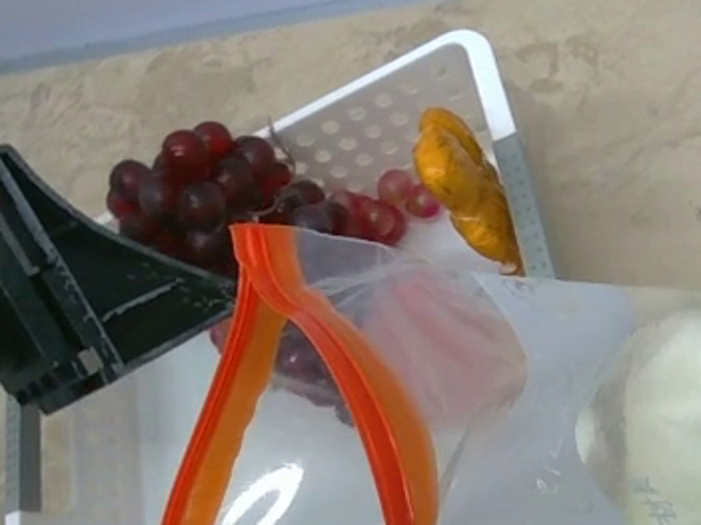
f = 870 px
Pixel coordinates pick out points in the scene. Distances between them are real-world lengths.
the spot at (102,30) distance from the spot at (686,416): 575 millimetres
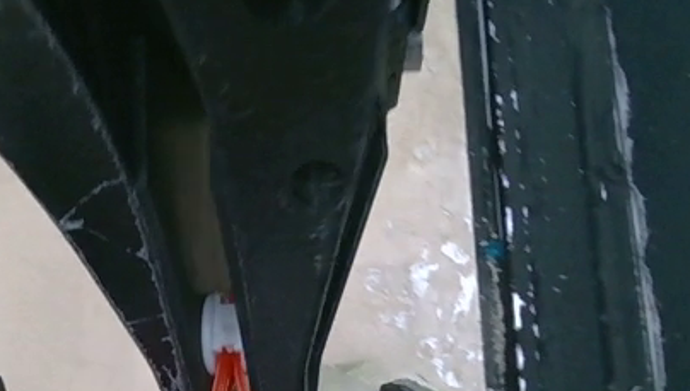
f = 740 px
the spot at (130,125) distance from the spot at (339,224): 32 millimetres
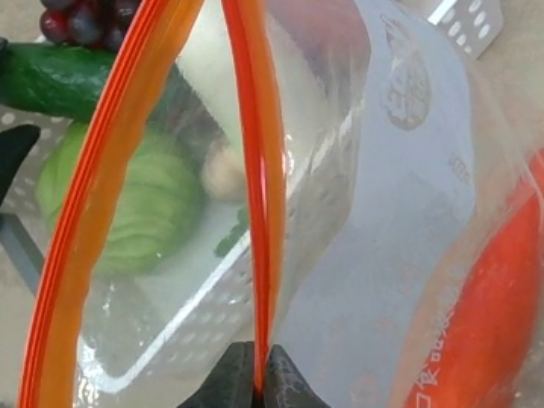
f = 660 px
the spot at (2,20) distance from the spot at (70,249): 492 millimetres
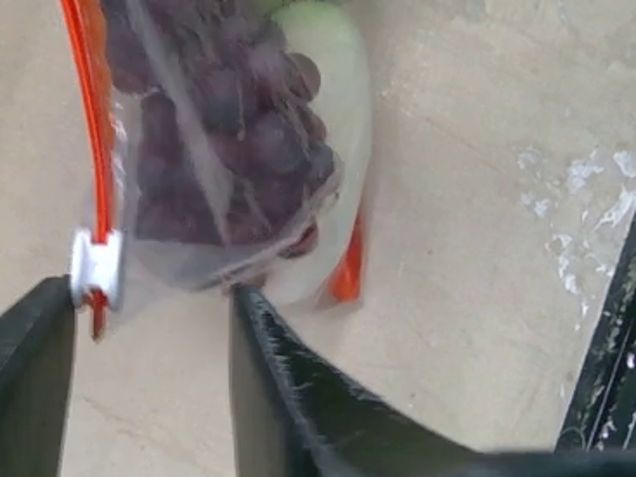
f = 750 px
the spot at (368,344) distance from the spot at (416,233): 59 millimetres
